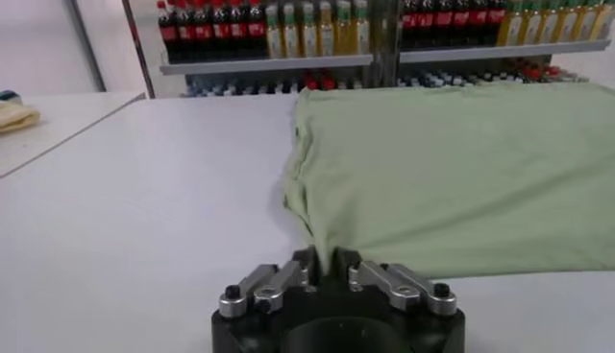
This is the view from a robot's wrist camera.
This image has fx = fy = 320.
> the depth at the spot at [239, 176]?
337mm from the camera.
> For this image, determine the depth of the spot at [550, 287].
Its depth is about 198mm.
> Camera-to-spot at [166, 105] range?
Somewhere near 560mm.
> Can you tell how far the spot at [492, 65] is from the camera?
It's about 1571mm away.
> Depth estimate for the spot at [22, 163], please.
Roughly 378mm.
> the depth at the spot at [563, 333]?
172mm.
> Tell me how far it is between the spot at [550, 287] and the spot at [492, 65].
That's roughly 1702mm.
